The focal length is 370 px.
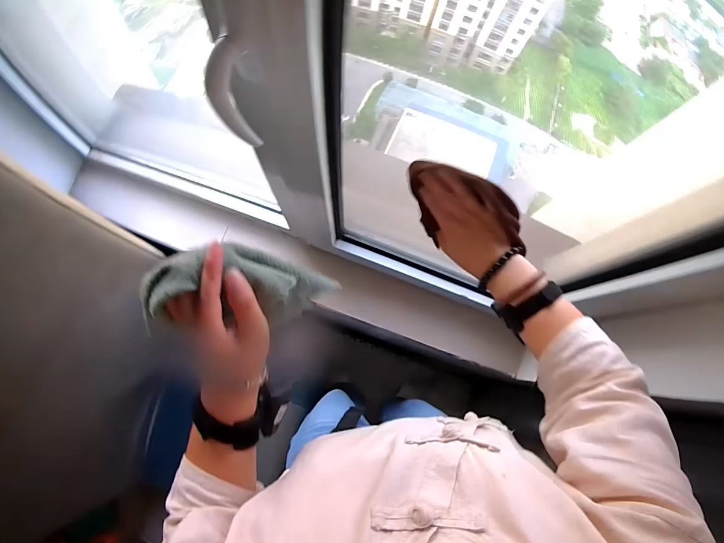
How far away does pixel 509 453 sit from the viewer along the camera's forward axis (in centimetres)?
23.9

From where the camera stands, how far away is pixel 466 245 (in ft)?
1.317

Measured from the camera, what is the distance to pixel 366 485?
0.723 feet

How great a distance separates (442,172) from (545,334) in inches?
8.03

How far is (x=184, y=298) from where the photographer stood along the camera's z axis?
0.248 metres

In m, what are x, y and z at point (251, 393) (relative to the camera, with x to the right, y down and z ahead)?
(-0.101, 0.103, 0.303)

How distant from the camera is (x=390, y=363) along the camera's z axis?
1177 mm

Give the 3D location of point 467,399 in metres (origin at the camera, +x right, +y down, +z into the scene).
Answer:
(0.348, 0.434, 1.165)

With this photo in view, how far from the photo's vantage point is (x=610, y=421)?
23.4 cm

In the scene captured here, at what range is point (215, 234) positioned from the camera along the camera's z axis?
829 mm

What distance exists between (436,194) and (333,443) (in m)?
0.273

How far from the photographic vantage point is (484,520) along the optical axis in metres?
0.182

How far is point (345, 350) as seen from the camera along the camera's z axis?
3.926 ft

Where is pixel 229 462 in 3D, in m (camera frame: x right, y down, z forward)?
(-0.133, 0.172, 0.300)
